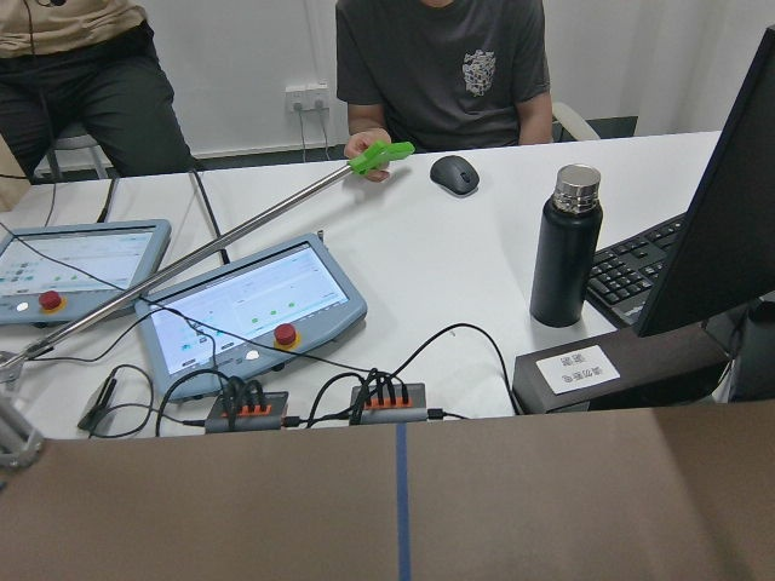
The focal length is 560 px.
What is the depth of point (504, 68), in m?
1.239
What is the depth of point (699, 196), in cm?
43.7
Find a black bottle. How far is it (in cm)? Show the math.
Location: (572, 220)
Edges: (539, 240), (594, 250)
Span in pixels = √((594 − 539)² + (250 − 240)²) = 56 px
Actual span ≈ 6.8 cm
Distance from the camera = focal length × actual span ÷ span in pixels = 560 × 6.8 ÷ 56 = 68.0 cm
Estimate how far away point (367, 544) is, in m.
0.479
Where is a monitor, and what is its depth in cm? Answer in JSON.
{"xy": [719, 265], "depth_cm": 52.0}
